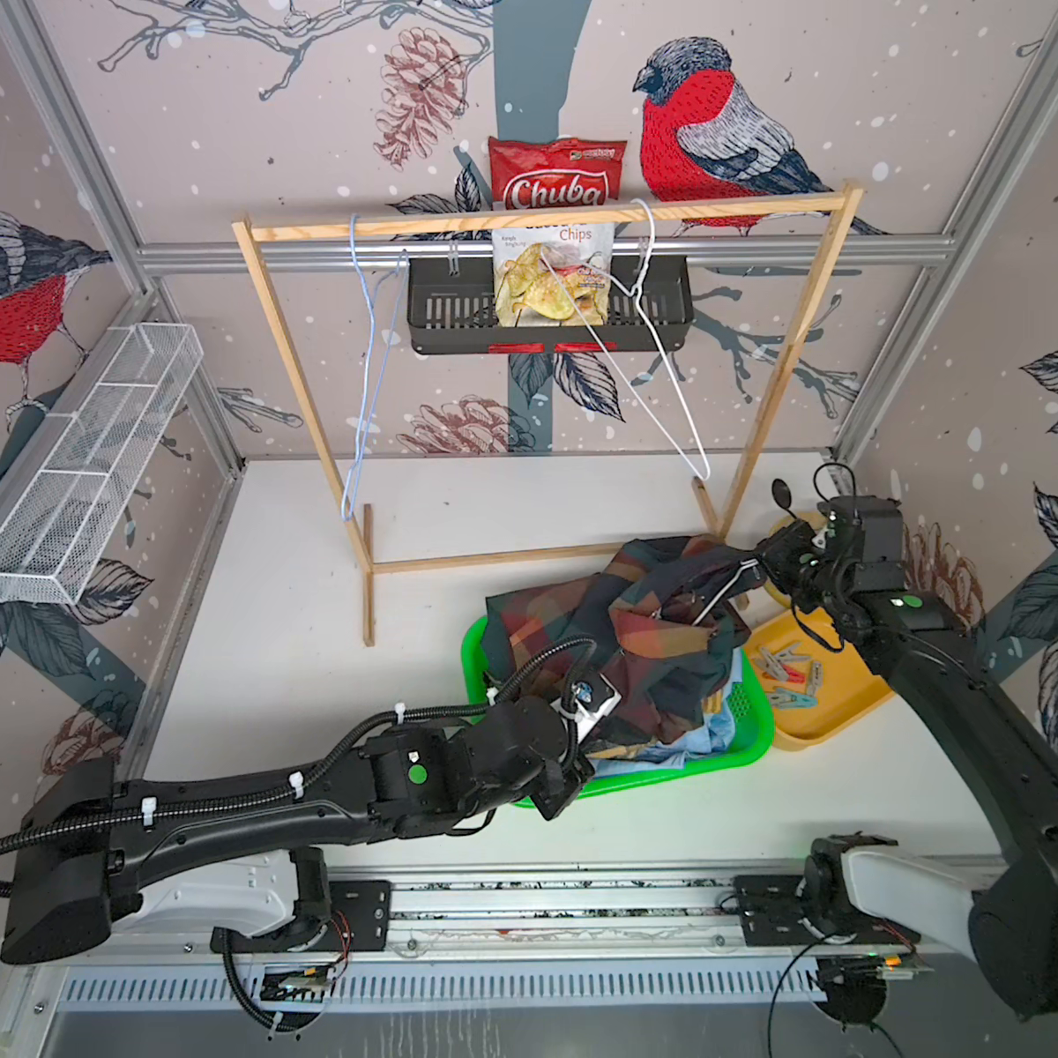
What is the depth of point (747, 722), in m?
0.837
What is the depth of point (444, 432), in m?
1.255
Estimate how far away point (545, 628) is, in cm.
78.2
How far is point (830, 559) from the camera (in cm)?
64.9
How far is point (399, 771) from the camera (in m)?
0.520
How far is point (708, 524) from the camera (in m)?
1.122
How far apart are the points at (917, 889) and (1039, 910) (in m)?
0.172
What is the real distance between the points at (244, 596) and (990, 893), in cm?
97.7
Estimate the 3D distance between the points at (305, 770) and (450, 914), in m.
0.398
